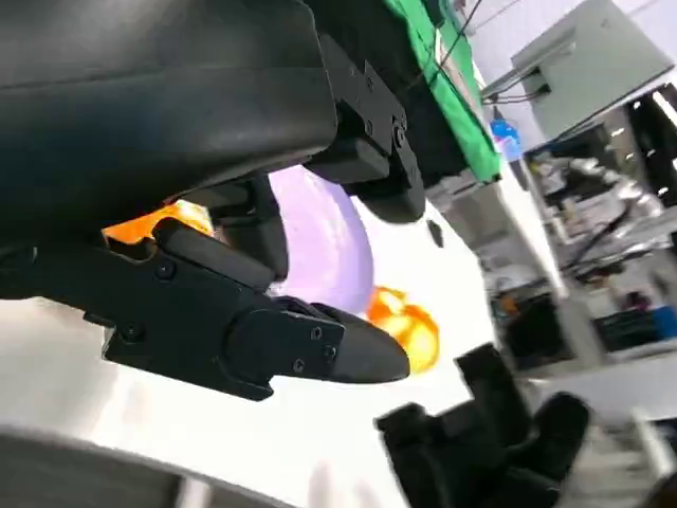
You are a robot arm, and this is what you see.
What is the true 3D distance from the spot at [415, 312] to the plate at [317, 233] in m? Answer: 0.135 m
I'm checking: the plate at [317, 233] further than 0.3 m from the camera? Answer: yes
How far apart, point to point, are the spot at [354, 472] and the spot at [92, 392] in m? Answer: 0.222 m
